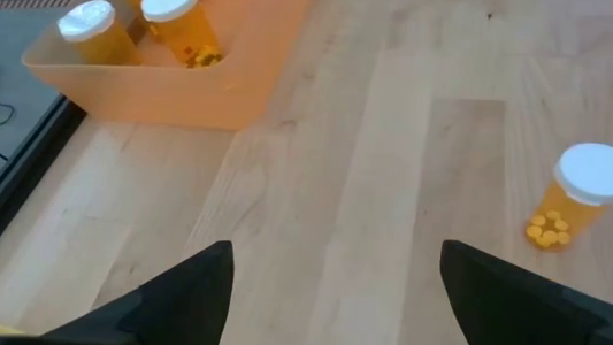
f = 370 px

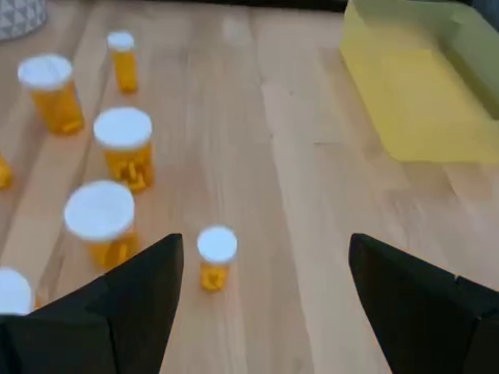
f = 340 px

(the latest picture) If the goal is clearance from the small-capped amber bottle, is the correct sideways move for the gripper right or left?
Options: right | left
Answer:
right
